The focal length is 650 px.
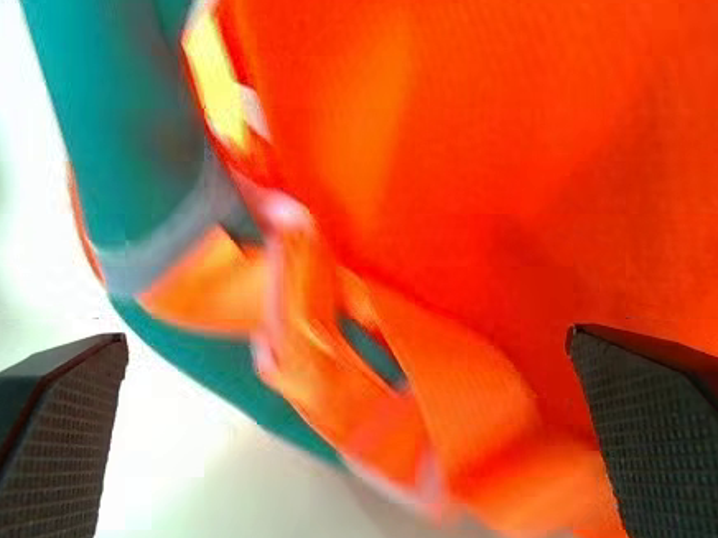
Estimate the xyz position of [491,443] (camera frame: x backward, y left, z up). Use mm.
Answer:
(-108, -22, -29)

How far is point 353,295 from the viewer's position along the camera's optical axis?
126mm

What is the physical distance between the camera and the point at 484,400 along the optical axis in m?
0.108

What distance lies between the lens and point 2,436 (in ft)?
0.205

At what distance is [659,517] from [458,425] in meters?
0.034

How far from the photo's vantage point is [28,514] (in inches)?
2.50

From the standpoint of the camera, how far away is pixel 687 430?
0.253 feet

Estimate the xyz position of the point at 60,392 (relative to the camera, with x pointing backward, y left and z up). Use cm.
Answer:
(-7.3, 3.5, -1.5)

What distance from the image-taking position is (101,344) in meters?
0.090

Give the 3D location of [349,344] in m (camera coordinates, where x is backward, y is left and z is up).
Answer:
(-0.125, 0.002, -0.015)

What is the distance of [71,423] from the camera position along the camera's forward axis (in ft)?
0.250

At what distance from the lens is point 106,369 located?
0.090 meters

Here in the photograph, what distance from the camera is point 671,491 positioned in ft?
0.261
